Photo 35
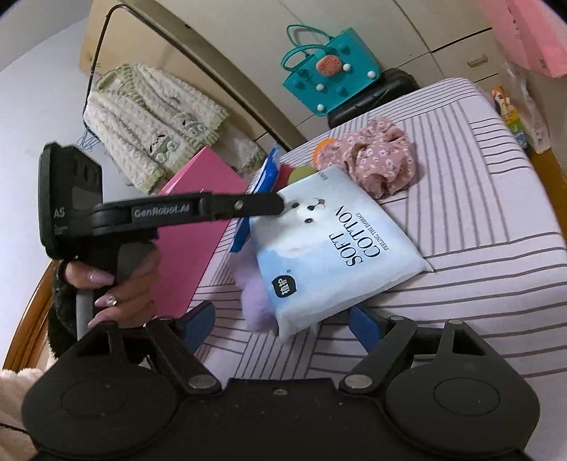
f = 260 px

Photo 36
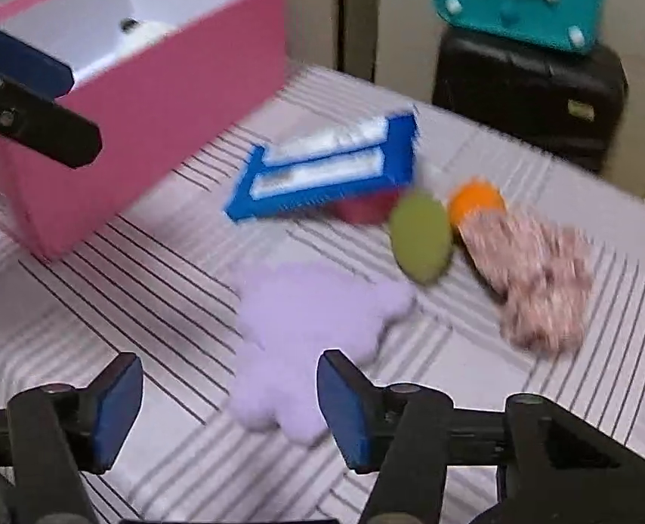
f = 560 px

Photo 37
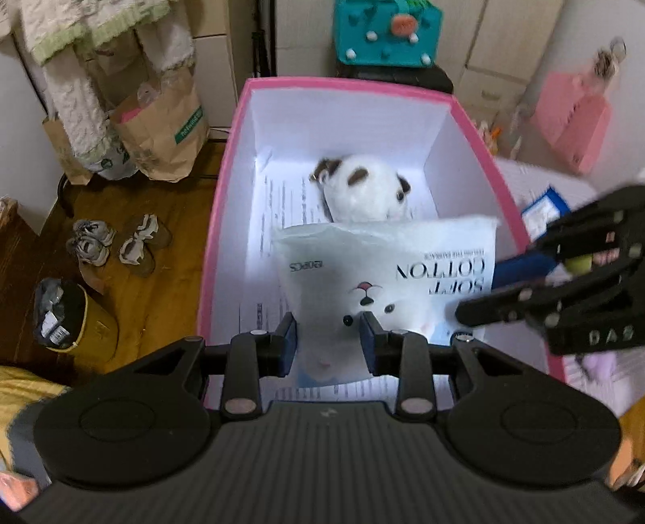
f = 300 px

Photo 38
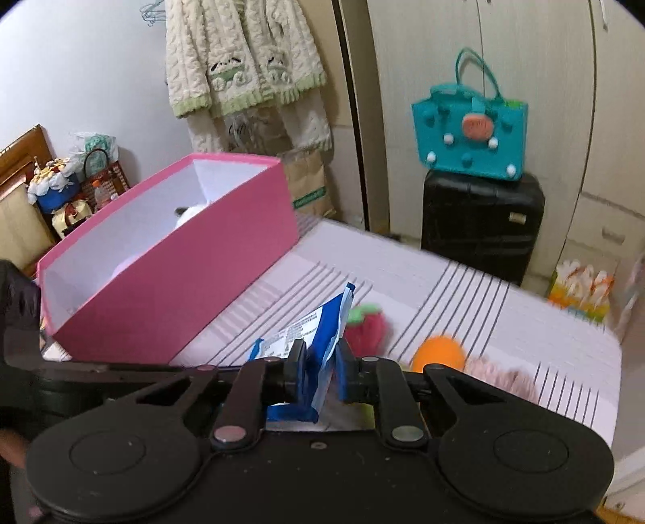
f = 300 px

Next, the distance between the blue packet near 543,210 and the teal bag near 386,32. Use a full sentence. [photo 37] Going straight from the blue packet near 543,210 to the teal bag near 386,32 covers 26.1 inches.
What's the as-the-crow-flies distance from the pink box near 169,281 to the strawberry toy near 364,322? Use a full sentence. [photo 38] The pink box near 169,281 and the strawberry toy near 364,322 are 6.7 inches apart.
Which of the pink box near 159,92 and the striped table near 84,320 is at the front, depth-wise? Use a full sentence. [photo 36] Between the pink box near 159,92 and the striped table near 84,320, the lens is nearest to the striped table.
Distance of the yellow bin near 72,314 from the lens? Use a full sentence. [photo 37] From the lens, the yellow bin near 72,314 is about 22.8 inches away.
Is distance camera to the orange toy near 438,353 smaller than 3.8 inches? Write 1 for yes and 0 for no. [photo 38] 0
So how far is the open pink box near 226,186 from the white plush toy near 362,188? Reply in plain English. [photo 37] Straight-line distance, the open pink box near 226,186 to the white plush toy near 362,188: 4.3 inches.
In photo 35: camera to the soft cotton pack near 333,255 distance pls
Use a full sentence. The distance between the camera and the soft cotton pack near 333,255 comes out to 6.2 inches.
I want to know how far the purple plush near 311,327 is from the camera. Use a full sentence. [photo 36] The camera sees the purple plush near 311,327 at a depth of 12.5 inches.
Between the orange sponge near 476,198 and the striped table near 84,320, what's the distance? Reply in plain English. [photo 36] Straight-line distance, the orange sponge near 476,198 to the striped table near 84,320: 10.1 inches.
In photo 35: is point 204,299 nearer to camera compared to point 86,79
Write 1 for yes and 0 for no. 1
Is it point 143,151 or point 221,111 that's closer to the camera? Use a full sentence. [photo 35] Between point 143,151 and point 221,111, the lens is nearest to point 143,151.
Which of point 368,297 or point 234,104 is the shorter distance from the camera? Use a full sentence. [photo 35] Checking point 368,297 against point 234,104, the one with less depth is point 368,297.
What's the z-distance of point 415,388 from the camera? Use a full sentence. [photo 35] The distance between the lens and point 415,388 is 1.9 inches.
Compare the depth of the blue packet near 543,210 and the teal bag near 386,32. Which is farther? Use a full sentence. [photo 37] In terms of distance to the camera, between the blue packet near 543,210 and the teal bag near 386,32 the larger belongs to the teal bag.
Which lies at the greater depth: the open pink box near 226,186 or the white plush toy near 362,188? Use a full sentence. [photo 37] Of the open pink box near 226,186 and the white plush toy near 362,188, the one with the larger depth is the white plush toy.
